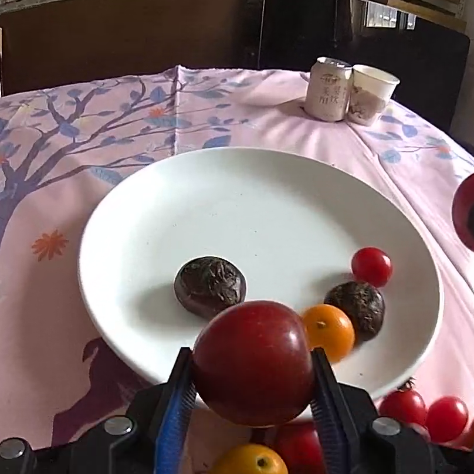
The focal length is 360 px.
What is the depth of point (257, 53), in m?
1.061
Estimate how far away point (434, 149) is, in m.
0.472
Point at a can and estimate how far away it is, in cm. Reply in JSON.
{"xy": [326, 89], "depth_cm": 47.1}
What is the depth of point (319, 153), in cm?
42.2
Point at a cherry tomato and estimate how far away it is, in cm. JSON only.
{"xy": [372, 266], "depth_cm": 25.3}
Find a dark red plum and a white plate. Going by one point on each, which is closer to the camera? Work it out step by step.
Dark red plum: pixel (253, 362), depth ≈ 9.9 cm
White plate: pixel (256, 200), depth ≈ 32.3 cm
Comparison: 9.9 < 32.3
Closer to the camera: dark red plum
